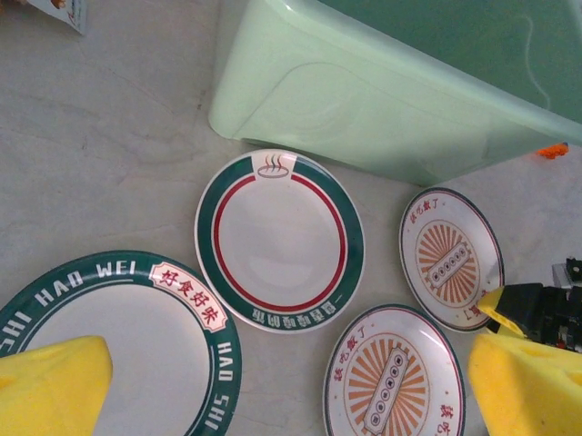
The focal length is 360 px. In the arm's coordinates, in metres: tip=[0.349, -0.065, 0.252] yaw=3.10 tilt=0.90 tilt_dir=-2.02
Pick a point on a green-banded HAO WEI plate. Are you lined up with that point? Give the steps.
Green-banded HAO WEI plate: at (135, 328)
Spot straight below the gripper: (157, 351)
Error right in the image ≈ -0.019 m
Error up in the image ≈ 0.017 m
Image right, in the arm's axes = (cos(yaw), sin(yaw)) = (cos(3.10), sin(3.10)) = (-0.999, 0.042)
Image up, in the arm's axes = (-sin(yaw), cos(yaw)) = (-0.042, -0.999)
Move = error right × image right + error up × image up = -0.019 × (-0.999, 0.042) + 0.017 × (-0.042, -0.999) = (0.018, -0.018) m
New position = tip + move = (0.349, -0.065) + (0.018, -0.018) = (0.367, -0.083) m
Length of the move = √(0.018² + (-0.018)²) = 0.025 m
Lined up (within 0.02 m)? 0.025 ≥ 0.02, so no
